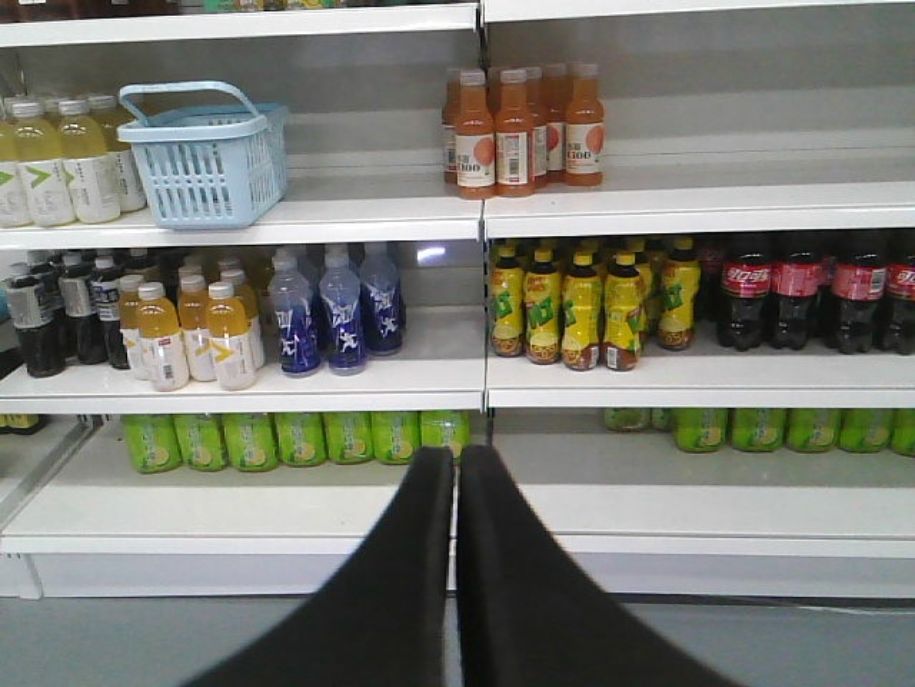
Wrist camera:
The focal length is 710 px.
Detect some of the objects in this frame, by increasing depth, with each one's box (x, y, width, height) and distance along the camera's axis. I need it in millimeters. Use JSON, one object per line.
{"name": "light blue plastic basket", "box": [117, 82, 172, 147], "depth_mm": 1035}
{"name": "dark cola bottle", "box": [768, 232, 56, 119], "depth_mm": 1049}
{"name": "dark cola bottle", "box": [716, 233, 56, 118], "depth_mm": 1068}
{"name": "orange juice bottle", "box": [455, 70, 40, 129], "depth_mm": 1145}
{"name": "orange juice bottle", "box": [495, 69, 40, 129], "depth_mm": 1149}
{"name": "orange juice bottle", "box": [526, 66, 23, 121], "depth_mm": 1190}
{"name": "green can", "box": [839, 409, 55, 43], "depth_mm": 1197}
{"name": "orange juice bottle", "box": [565, 63, 40, 123], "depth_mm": 1204}
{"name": "yellow bottle", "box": [137, 282, 52, 109], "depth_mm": 1204}
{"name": "green can", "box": [786, 408, 56, 44], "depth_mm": 1209}
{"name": "green can", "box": [731, 408, 55, 44], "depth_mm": 1218}
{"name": "green can", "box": [672, 408, 56, 44], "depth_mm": 1221}
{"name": "orange juice bottle", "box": [542, 63, 28, 120], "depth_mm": 1236}
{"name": "green can", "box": [420, 411, 50, 47], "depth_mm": 1401}
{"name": "green can", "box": [223, 412, 56, 60], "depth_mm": 1419}
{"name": "green can", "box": [370, 411, 50, 54], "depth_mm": 1425}
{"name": "green can", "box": [273, 412, 54, 55], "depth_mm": 1427}
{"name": "green can", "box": [173, 414, 54, 57], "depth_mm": 1430}
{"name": "green can", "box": [122, 414, 60, 60], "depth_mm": 1431}
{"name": "green can", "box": [323, 412, 52, 53], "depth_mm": 1441}

